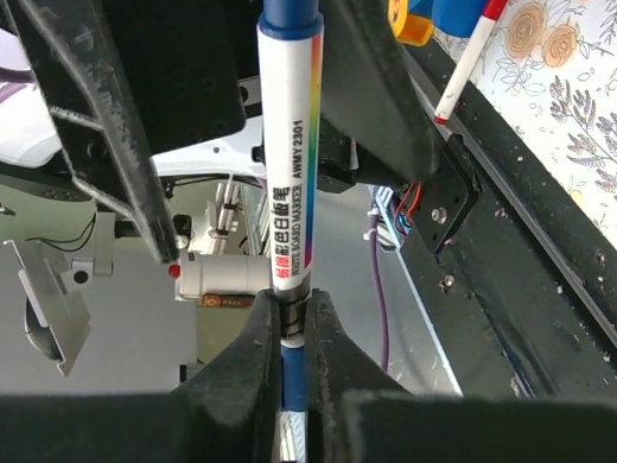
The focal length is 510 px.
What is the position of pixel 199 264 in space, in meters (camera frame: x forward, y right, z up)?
(0.886, -0.189, -0.057)

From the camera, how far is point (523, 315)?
342 mm

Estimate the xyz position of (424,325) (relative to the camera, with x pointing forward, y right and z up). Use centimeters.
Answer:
(45.0, 10.1, -8.3)

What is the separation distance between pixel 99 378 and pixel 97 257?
169.6 centimetres

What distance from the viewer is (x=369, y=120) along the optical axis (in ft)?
0.430

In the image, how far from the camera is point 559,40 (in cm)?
33.7

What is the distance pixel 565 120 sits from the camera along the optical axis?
1.070 feet

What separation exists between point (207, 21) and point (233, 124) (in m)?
0.034

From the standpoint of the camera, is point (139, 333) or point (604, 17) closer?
point (604, 17)

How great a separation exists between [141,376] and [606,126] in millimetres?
2399

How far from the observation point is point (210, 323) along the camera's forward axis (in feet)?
8.296

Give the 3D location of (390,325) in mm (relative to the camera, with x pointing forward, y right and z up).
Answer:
(505, 81, -93)

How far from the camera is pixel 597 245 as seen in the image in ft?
0.983

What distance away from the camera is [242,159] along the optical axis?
433 millimetres

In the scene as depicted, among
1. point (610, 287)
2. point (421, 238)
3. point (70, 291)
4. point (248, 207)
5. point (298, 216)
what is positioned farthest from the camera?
point (248, 207)

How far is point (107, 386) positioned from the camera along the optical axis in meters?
2.303

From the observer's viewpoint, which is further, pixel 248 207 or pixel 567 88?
pixel 248 207

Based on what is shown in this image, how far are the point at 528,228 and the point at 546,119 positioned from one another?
74mm

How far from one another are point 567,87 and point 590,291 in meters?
0.129

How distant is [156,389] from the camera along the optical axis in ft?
7.711

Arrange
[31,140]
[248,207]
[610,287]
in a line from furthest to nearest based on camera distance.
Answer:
[248,207], [31,140], [610,287]

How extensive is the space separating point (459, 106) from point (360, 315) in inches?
9.90

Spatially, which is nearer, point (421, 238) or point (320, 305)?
point (320, 305)
